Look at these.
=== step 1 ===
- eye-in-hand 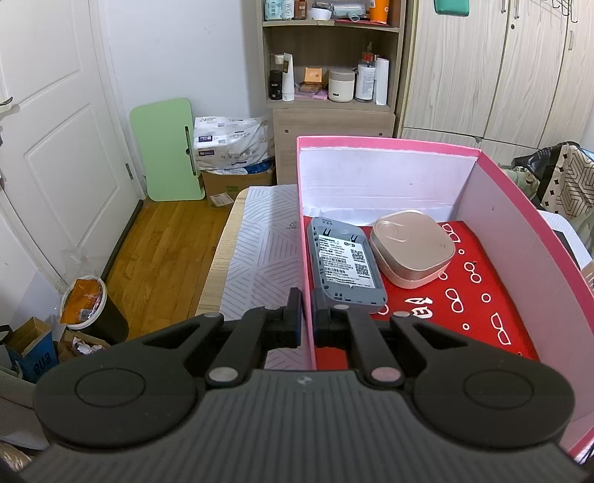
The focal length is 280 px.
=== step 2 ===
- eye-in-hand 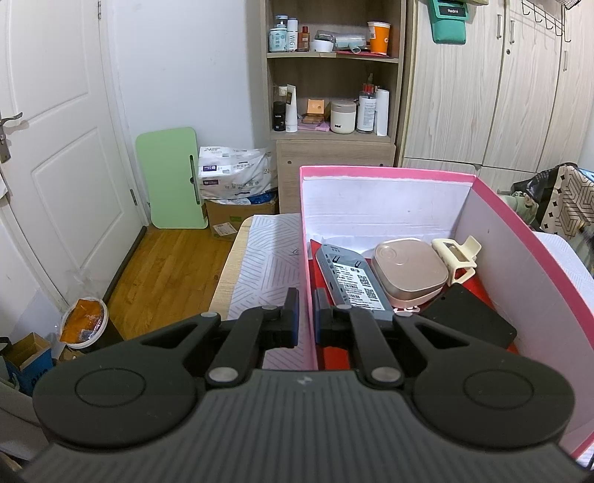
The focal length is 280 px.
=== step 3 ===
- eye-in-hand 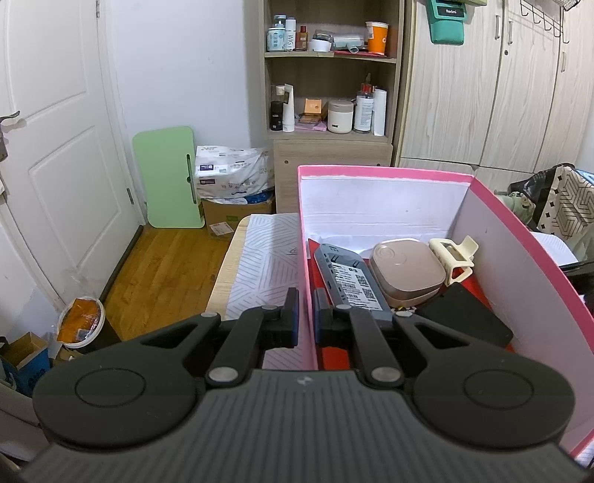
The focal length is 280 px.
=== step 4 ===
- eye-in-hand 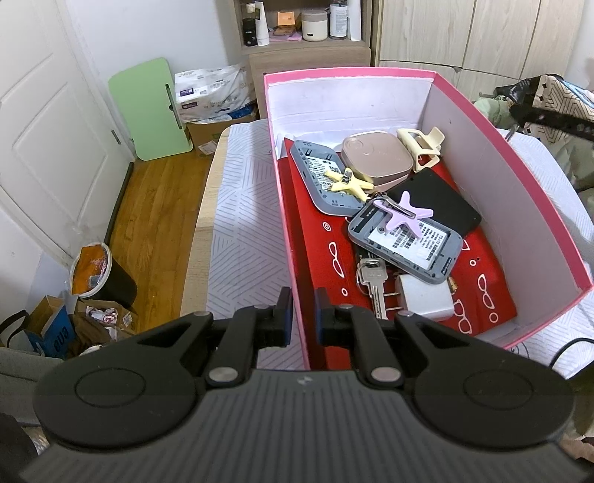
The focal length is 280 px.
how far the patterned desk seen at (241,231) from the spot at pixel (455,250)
roughly 0.213 m

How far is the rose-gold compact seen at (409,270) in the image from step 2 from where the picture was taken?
The camera is 0.268 m from the rose-gold compact seen at (409,270) in the image from step 2.

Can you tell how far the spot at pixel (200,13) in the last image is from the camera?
The camera is 0.952 m from the spot at pixel (200,13) in the last image.

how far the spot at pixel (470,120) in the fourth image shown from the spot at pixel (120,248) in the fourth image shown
Estimated: 1.471 m.

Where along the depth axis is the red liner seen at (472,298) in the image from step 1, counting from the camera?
That's 0.226 m.

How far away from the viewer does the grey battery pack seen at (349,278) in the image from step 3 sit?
Depth: 0.261 m.

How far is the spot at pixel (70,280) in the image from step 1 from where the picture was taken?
Depth: 0.899 m.

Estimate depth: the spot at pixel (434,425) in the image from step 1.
Depth: 0.041 m.

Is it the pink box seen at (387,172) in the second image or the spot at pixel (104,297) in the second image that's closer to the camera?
The pink box seen at (387,172) in the second image sits closer.

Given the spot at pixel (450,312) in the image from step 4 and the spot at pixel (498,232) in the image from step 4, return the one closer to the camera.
The spot at pixel (450,312) in the image from step 4 sits closer.

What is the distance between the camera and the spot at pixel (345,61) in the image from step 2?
1.073 m.

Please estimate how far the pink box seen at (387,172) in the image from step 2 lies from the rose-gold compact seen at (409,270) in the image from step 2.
About 0.105 m, straight-line.

